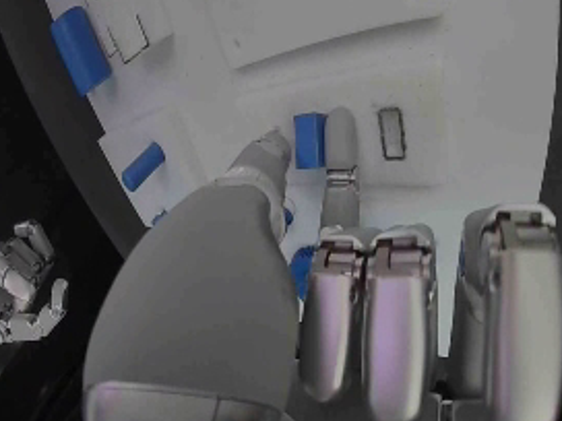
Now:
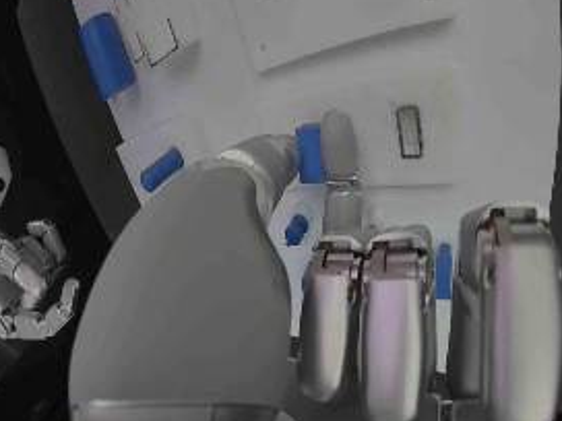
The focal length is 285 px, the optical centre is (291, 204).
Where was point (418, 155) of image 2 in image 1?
[401, 157]
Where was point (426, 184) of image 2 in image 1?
[410, 184]
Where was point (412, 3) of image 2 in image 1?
out of view
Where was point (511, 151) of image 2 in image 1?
[499, 154]
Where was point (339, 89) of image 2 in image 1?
[318, 88]
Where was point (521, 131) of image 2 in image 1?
[511, 134]
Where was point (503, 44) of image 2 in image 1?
[495, 44]
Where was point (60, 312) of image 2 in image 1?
[52, 312]
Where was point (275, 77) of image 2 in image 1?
[251, 72]
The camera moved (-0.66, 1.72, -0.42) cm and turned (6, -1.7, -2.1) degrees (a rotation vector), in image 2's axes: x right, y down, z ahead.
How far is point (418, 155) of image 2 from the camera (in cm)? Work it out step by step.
Match in image 1: (401, 157)
Lens distortion: too large to triangulate
Estimated depth ≈ 13.6 cm
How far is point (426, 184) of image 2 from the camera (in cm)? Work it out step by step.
Match in image 1: (410, 184)
Lens distortion: too large to triangulate
Estimated depth ≈ 14.4 cm
